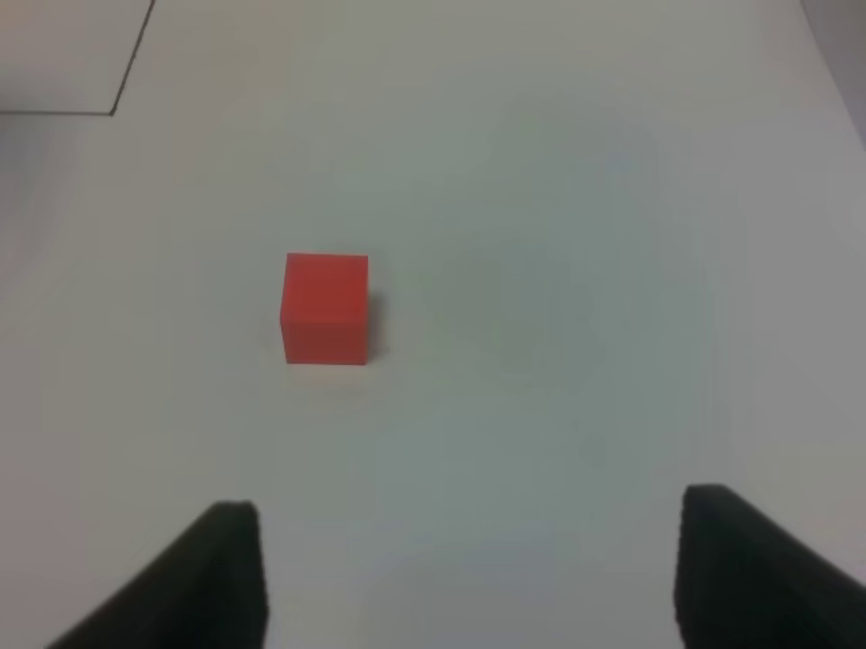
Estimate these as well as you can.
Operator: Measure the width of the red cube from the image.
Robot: 41 mm
